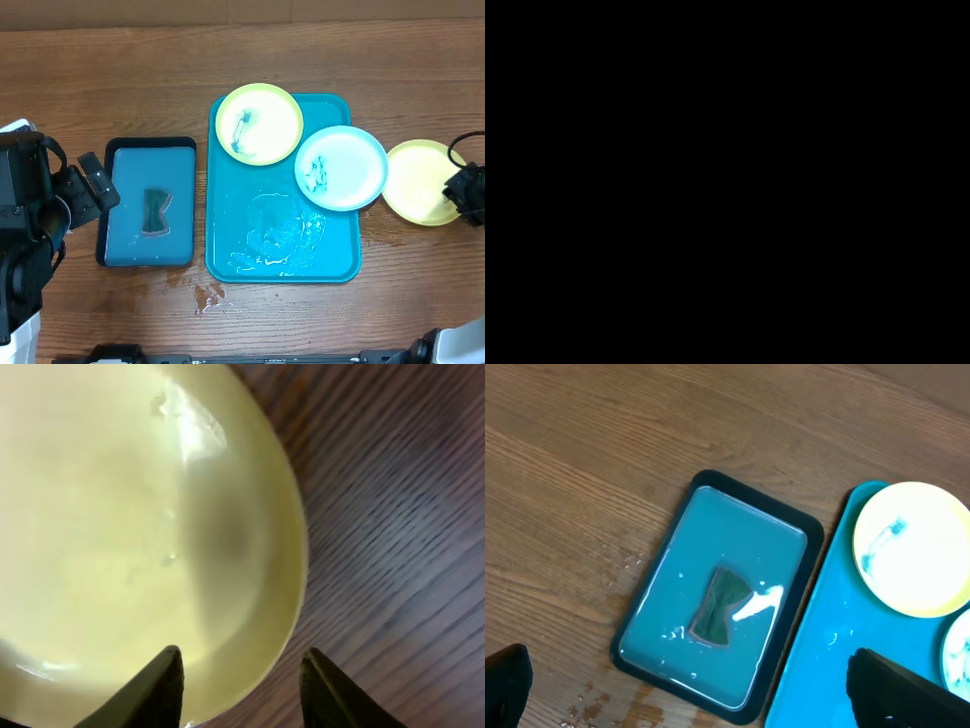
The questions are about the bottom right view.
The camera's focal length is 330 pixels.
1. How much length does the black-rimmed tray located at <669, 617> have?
Approx. 11.3 inches.
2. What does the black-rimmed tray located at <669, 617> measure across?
Approx. 7.8 inches.
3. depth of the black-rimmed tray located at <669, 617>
Approx. 16.3 inches.
